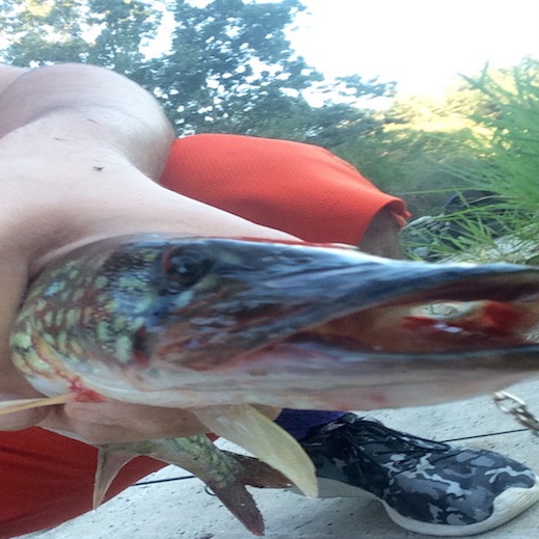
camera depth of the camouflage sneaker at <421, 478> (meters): 1.001
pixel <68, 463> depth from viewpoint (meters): 0.987
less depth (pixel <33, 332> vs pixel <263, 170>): pixel <33, 332>
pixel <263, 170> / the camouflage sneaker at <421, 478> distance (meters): 0.311
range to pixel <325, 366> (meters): 0.559
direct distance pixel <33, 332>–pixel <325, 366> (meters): 0.226
